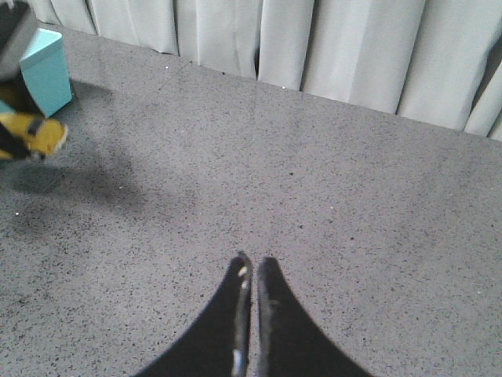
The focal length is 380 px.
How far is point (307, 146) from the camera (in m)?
0.568
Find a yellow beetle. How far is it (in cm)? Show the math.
Location: (28, 135)
Edges: (33, 115), (33, 155)
Span in pixels = 155 - 115 = 40 px
True span ~ 4.2 cm
Depth = focal length * true span / span in pixels = 380 * 4.2 / 40 = 39.9 cm
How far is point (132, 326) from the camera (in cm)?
35.8
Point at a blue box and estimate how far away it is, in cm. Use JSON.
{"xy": [44, 70], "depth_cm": 52.6}
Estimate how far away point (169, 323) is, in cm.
36.2
